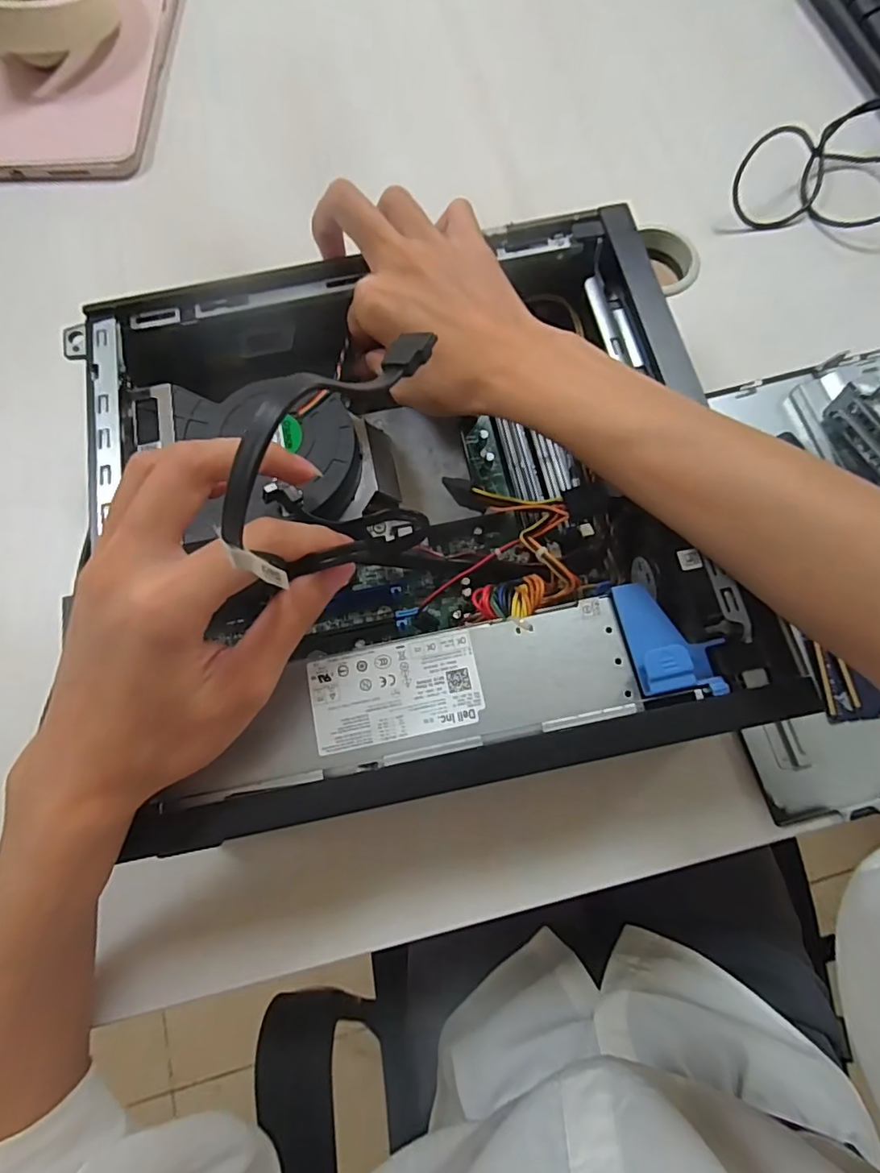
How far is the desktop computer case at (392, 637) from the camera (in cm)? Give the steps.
Edges: (123, 856), (822, 703)
Actual size ≈ 39.9 cm
Size in pixels = √((822 − 123)² + (856 − 703)²) = 716 px
Focal length ≈ 540 px
Distance from the camera = focal length × actual size / size in pixels = 540 × 39.9 / 716 = 30.1 cm
